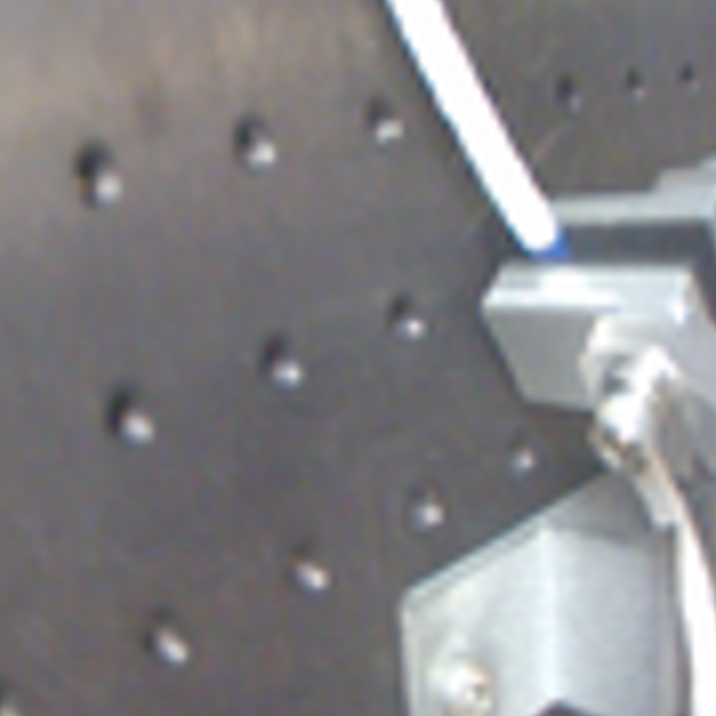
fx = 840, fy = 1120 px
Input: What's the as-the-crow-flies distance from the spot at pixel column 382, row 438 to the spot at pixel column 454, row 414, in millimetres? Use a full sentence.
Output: The vector from the spot at pixel column 382, row 438 to the spot at pixel column 454, row 414 has a length of 16 millimetres.
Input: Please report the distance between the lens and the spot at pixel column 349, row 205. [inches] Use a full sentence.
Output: Seen from the camera, the spot at pixel column 349, row 205 lies at a depth of 5.2 inches.
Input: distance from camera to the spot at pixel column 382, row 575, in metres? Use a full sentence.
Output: In camera coordinates, the spot at pixel column 382, row 575 has a depth of 0.137 metres.
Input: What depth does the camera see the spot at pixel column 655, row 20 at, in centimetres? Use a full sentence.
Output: The camera is separated from the spot at pixel column 655, row 20 by 18.2 centimetres.
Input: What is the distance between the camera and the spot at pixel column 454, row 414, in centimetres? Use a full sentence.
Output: The estimated depth of the spot at pixel column 454, row 414 from the camera is 14.5 centimetres.
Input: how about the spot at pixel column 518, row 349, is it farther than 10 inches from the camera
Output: No
